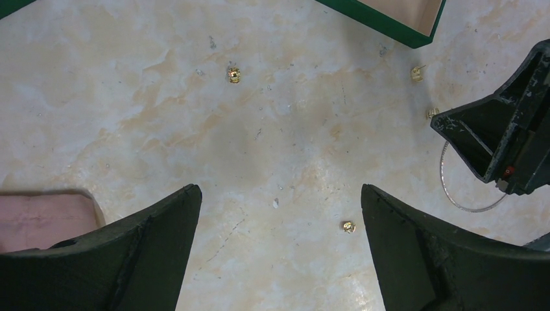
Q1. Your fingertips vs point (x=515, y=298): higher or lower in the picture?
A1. The fingertips are higher in the picture.

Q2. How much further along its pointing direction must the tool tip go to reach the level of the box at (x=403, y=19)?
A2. 0.18 meters along the approach axis.

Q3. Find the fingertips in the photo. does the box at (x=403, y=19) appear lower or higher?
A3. In the photo, the box at (x=403, y=19) appears higher than the fingertips.

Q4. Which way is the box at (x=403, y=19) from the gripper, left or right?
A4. Right, as far as I can tell.

